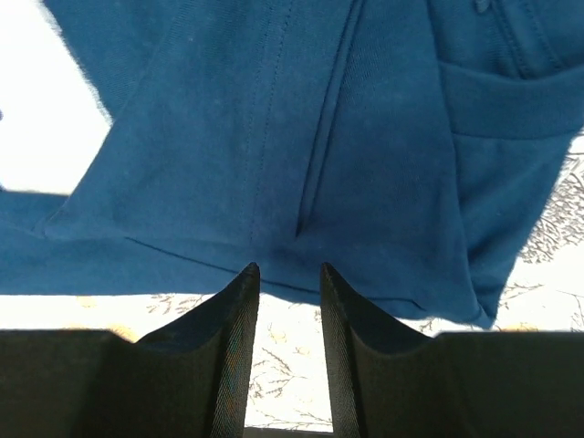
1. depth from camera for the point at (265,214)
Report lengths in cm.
about 16.5cm
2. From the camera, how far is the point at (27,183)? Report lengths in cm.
about 18.9cm
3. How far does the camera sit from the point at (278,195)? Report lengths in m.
about 0.158m
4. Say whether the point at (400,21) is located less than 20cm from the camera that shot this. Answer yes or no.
yes
